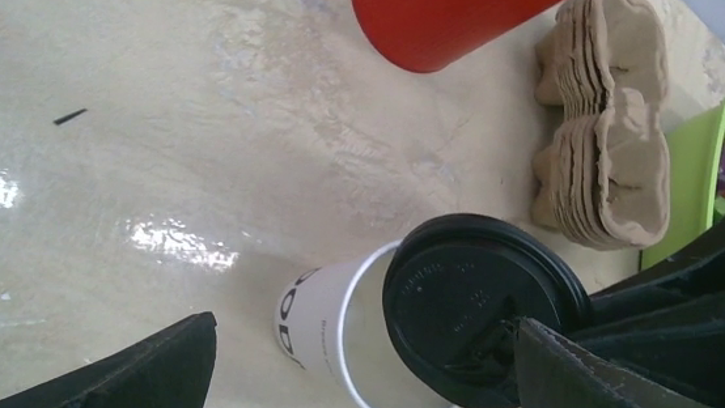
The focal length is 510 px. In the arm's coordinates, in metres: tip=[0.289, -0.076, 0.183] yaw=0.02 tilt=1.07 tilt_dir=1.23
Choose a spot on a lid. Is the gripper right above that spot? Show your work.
Lid: at (477, 310)
Where the gripper would land: (209, 319)
Offset right in the picture ~ 0.074 m
Offset up in the picture ~ 0.006 m
Picture right, in the arm's axes = (cos(yaw), sin(yaw)) = (cos(0.02), sin(0.02)) = (1.000, 0.020)
Picture up, in the arm's axes = (-sin(yaw), cos(yaw)) = (-0.020, 1.000)
Move = offset right * picture right + offset up * picture up = 0.074 * (1.000, 0.020) + 0.006 * (-0.020, 1.000) = (0.074, 0.007) m
New position = tip + move = (0.289, -0.076) + (0.074, 0.007) = (0.363, -0.069) m
Length of the move = sqrt(0.074**2 + 0.007**2) = 0.074 m
Lined up (within 0.02 m)? 0.074 >= 0.02, so no
